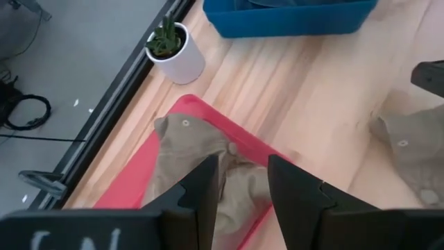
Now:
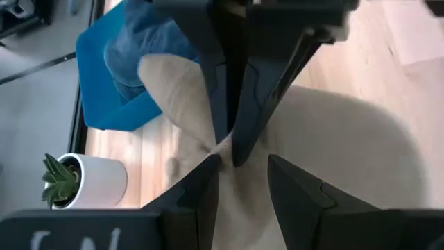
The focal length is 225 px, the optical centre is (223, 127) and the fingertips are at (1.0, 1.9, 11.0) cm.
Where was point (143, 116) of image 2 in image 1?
[242, 30]
